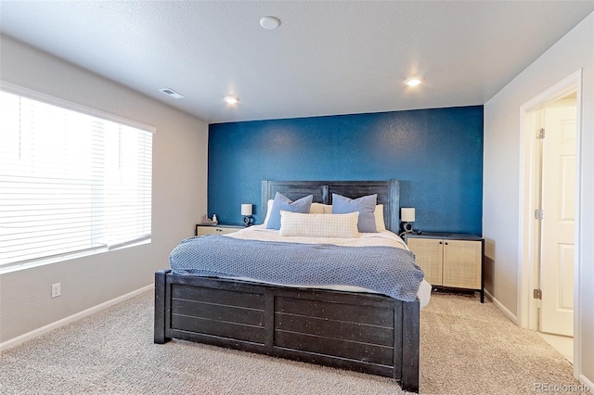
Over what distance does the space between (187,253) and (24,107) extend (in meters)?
1.80

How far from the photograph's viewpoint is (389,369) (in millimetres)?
1817

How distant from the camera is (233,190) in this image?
478cm

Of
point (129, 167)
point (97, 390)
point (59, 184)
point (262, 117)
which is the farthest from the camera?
point (262, 117)

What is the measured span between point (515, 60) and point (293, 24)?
76.9 inches

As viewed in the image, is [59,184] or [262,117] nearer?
[59,184]

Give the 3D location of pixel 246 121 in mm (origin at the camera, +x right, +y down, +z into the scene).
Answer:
(-819, -1224, 4715)

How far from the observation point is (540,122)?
2.63 metres

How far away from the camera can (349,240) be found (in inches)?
115

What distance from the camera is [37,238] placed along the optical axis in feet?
8.13

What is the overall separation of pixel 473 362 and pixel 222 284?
1.91 metres

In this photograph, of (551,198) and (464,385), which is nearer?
(464,385)

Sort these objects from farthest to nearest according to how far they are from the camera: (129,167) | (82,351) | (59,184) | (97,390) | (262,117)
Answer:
(262,117) > (129,167) > (59,184) > (82,351) > (97,390)

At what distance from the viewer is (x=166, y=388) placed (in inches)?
70.6

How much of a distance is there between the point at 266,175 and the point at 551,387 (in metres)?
3.79

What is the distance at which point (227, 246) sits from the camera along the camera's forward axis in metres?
2.25

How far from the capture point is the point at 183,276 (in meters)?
2.26

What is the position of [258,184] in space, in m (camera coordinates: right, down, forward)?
(-0.62, -0.21, 4.65)

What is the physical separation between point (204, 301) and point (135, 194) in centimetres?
194

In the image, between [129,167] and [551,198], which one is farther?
[129,167]

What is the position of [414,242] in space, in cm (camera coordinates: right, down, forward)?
(144, 55, 358)

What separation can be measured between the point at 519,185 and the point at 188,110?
4.03 meters

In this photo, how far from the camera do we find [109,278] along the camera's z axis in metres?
3.11
